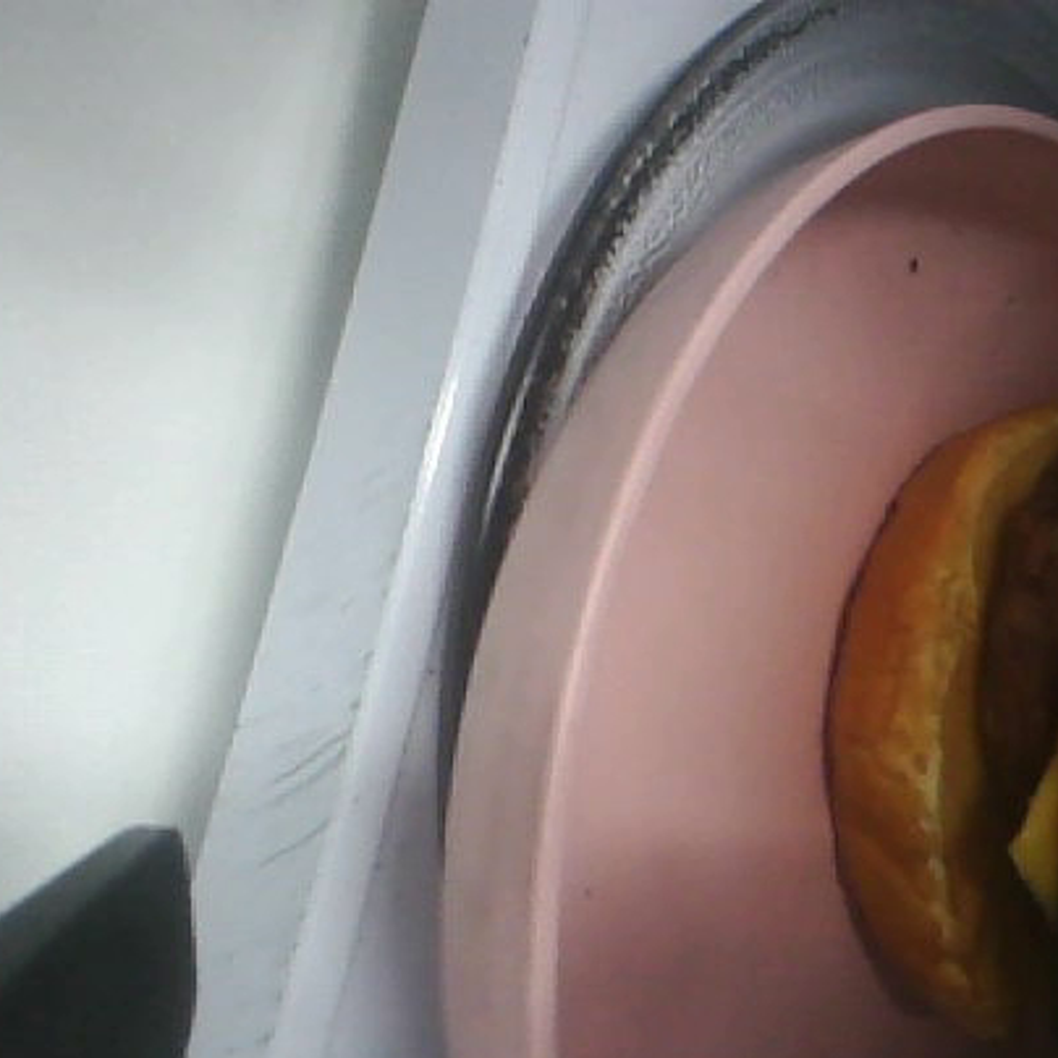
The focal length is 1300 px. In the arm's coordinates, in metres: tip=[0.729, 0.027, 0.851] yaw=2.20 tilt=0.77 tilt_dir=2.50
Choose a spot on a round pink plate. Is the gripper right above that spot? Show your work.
Round pink plate: at (684, 784)
Going straight down, the gripper lands at: (512, 863)
Gap right in the image ≈ 0.059 m
Gap up in the image ≈ -0.012 m (as if seen from straight overhead; perspective puts the point's pixel above the landing spot)
Image right, in the arm's axes = (cos(yaw), sin(yaw)) = (cos(2.20), sin(2.20)) = (-0.589, 0.808)
Image up, in the arm's axes = (-sin(yaw), cos(yaw)) = (-0.808, -0.589)
Move = gap right × image right + gap up × image up = 0.059 × (-0.589, 0.808) + (-0.012) × (-0.808, -0.589) = (-0.025, 0.055) m
Target = tip + move = (0.729, 0.027) + (-0.025, 0.055) = (0.704, 0.082) m
Distance to move = √((-0.025)² + 0.055²) = 0.060 m
Lined up (within 0.02 m)? 0.060 ≥ 0.02, so no
